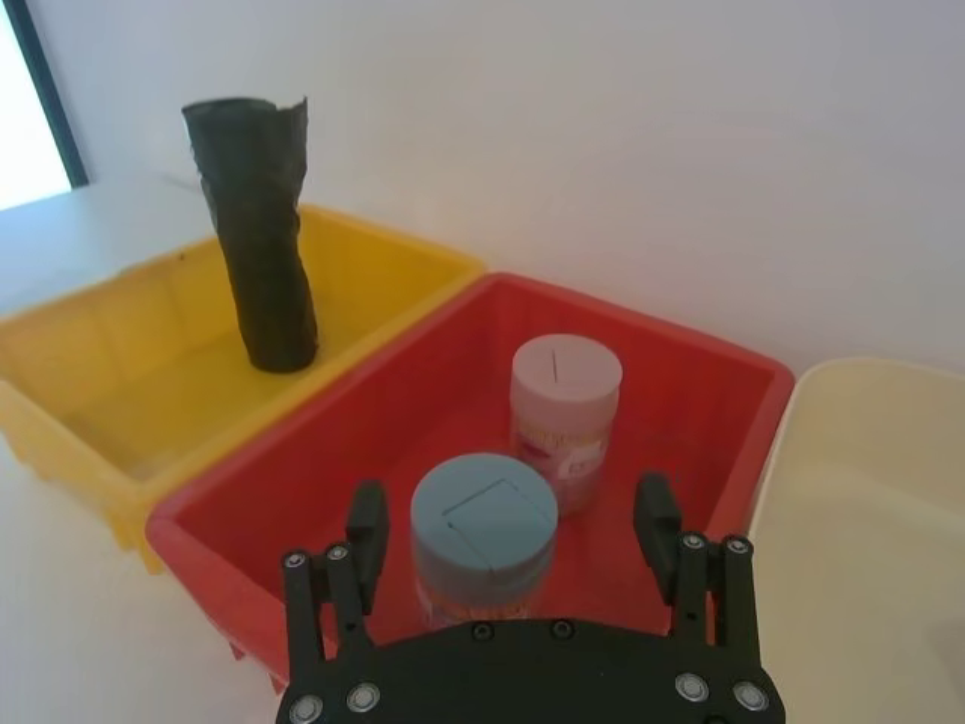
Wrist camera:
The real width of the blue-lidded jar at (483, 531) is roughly 4.4 centimetres.
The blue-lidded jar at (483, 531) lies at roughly 17.8 centimetres from the camera.
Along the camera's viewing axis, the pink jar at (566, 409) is 22.7 centimetres out.
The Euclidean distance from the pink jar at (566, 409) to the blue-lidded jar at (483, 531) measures 6.7 centimetres.
